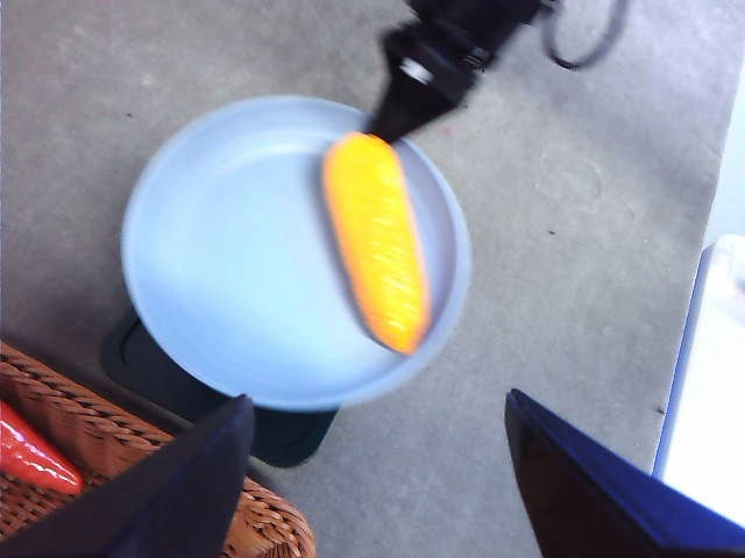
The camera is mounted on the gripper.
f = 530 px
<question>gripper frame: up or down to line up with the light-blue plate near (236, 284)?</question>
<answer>down</answer>
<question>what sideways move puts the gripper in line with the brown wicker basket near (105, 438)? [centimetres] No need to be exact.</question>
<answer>16 cm to the left</answer>
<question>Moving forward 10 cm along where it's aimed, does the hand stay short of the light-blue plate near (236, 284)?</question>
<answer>yes</answer>
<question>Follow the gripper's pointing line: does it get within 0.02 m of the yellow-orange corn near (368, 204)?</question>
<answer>yes</answer>
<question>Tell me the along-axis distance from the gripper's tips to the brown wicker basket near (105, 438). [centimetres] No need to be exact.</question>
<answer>about 15 cm</answer>
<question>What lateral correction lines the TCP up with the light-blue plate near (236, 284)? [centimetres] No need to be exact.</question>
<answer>9 cm to the left</answer>
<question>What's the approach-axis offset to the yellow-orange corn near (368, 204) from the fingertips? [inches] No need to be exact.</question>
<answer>about 8 in</answer>
